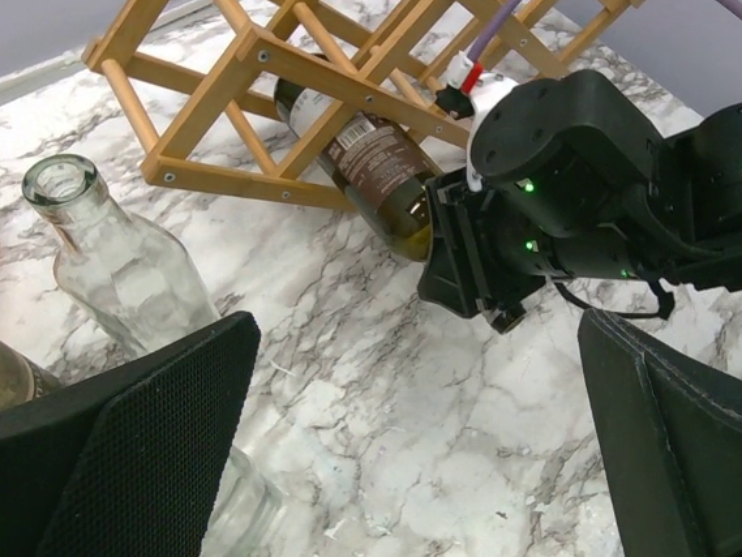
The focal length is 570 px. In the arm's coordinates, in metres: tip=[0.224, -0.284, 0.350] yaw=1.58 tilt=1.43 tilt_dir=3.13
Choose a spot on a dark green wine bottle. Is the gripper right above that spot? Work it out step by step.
Dark green wine bottle: at (363, 166)
Where the gripper would land: (368, 505)
Error right in the picture ≈ -0.024 m
Error up in the picture ≈ 0.221 m
Picture right, in the arm's axes = (cos(yaw), sin(yaw)) = (cos(1.58), sin(1.58)) = (-0.009, 1.000)
Picture up, in the arm's axes = (-sin(yaw), cos(yaw)) = (-1.000, -0.009)
Move = error right × picture right + error up × picture up = -0.024 × (-0.009, 1.000) + 0.221 × (-1.000, -0.009) = (-0.221, -0.026) m
Goal = tip + move = (0.224, -0.284) + (-0.221, -0.026) = (0.003, -0.310) m
Length of the move = √((-0.221)² + (-0.026)²) = 0.223 m
Lined up (within 0.02 m)? 0.223 ≥ 0.02, so no
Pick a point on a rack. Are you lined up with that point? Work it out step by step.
Rack: at (364, 97)
Where the gripper would land: (368, 505)
Error right in the picture ≈ -0.026 m
Error up in the picture ≈ 0.244 m
Picture right, in the arm's axes = (cos(yaw), sin(yaw)) = (cos(1.58), sin(1.58)) = (-0.009, 1.000)
Picture up, in the arm's axes = (-sin(yaw), cos(yaw)) = (-1.000, -0.009)
Move = error right × picture right + error up × picture up = -0.026 × (-0.009, 1.000) + 0.244 × (-1.000, -0.009) = (-0.244, -0.028) m
Goal = tip + move = (0.224, -0.284) + (-0.244, -0.028) = (-0.020, -0.312) m
Length of the move = √((-0.244)² + (-0.028)²) = 0.246 m
Lined up (within 0.02 m)? 0.246 ≥ 0.02, so no
